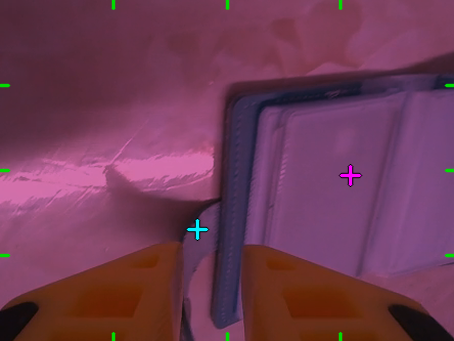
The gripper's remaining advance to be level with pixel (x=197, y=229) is 4.4 centimeters.
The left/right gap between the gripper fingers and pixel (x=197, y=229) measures 0.6 centimeters left.
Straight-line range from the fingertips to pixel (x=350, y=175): 8.9 centimeters.
